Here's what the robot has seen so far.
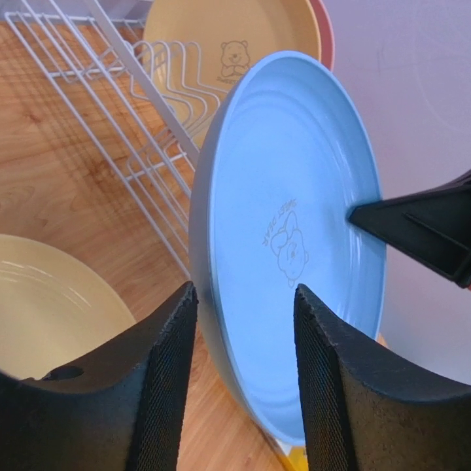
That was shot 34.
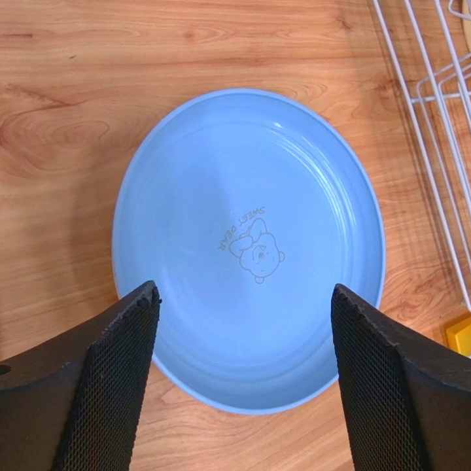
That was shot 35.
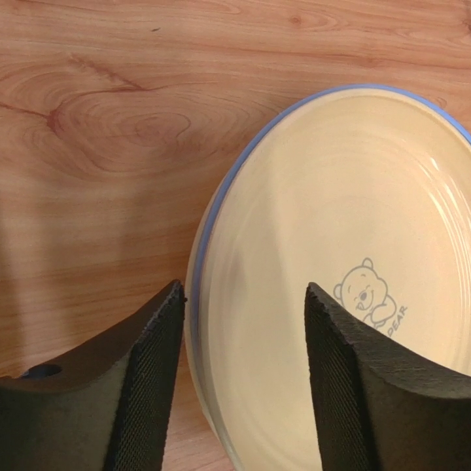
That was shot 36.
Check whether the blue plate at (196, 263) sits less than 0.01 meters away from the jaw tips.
Nope.
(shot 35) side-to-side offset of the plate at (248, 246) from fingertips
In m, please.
Right by 0.002 meters.
